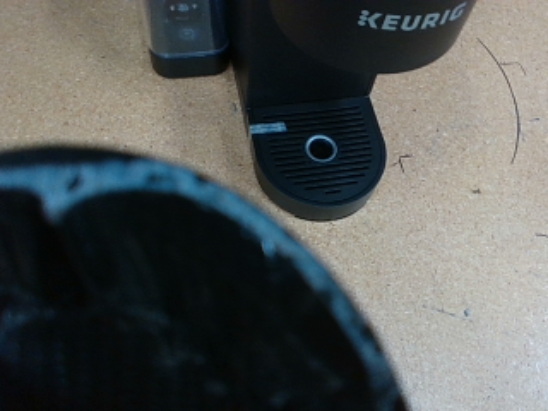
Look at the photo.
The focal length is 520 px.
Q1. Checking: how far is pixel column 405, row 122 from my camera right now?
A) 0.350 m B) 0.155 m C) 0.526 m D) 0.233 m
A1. C

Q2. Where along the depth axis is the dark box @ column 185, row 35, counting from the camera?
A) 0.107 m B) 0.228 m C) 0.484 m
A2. C

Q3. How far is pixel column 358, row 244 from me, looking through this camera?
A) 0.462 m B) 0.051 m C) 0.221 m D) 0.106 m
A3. A

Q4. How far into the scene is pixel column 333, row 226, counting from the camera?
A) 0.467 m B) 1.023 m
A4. A

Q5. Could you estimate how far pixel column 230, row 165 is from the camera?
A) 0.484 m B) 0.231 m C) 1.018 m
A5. A

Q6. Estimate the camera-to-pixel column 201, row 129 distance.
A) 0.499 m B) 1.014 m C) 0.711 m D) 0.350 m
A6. A

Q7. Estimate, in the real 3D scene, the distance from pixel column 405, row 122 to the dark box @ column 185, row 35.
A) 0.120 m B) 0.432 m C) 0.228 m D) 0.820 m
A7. C

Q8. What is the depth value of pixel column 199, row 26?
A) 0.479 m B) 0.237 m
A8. A

